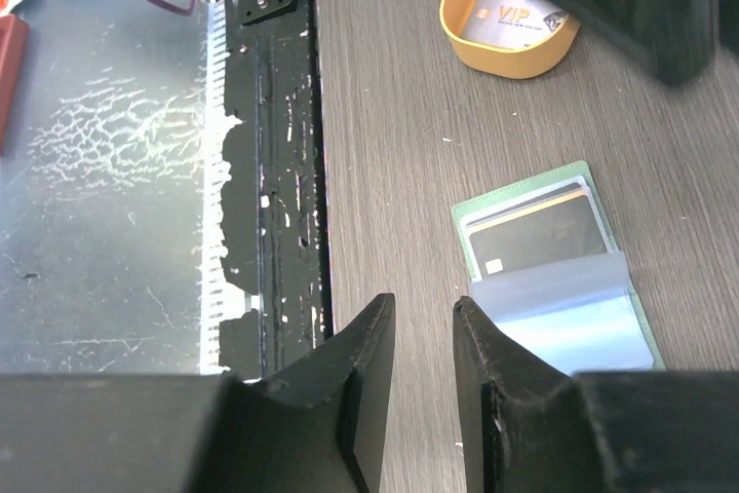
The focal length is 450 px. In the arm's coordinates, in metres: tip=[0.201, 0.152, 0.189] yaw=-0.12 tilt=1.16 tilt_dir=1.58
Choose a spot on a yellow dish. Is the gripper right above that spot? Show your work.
Yellow dish: at (493, 60)
Going straight down, the gripper lands at: (497, 342)
Offset right in the image ≈ 0.011 m
Offset up in the image ≈ 0.207 m
Image right, in the arm's axes = (cos(yaw), sin(yaw)) = (cos(-0.12), sin(-0.12)) = (0.993, -0.120)
Image up, in the arm's axes = (-sin(yaw), cos(yaw)) = (0.120, 0.993)
Move = offset right × image right + offset up × image up = 0.011 × (0.993, -0.120) + 0.207 × (0.120, 0.993) = (0.036, 0.204) m
New position = tip + move = (0.201, 0.152) + (0.036, 0.204) = (0.237, 0.356) m
Distance to move = √(0.036² + 0.204²) = 0.207 m
Lined up (within 0.02 m)? 0.207 ≥ 0.02, so no
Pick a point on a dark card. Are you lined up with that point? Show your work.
Dark card: at (534, 241)
Going straight down, the gripper lands at: (497, 342)
Offset right in the image ≈ 0.031 m
Offset up in the image ≈ 0.066 m
Image right, in the arm's axes = (cos(yaw), sin(yaw)) = (cos(-0.12), sin(-0.12)) = (0.993, -0.120)
Image up, in the arm's axes = (-sin(yaw), cos(yaw)) = (0.120, 0.993)
Move = offset right × image right + offset up × image up = 0.031 × (0.993, -0.120) + 0.066 × (0.120, 0.993) = (0.039, 0.062) m
New position = tip + move = (0.201, 0.152) + (0.039, 0.062) = (0.240, 0.214) m
Distance to move = √(0.039² + 0.062²) = 0.073 m
Lined up (within 0.02 m)? 0.073 ≥ 0.02, so no
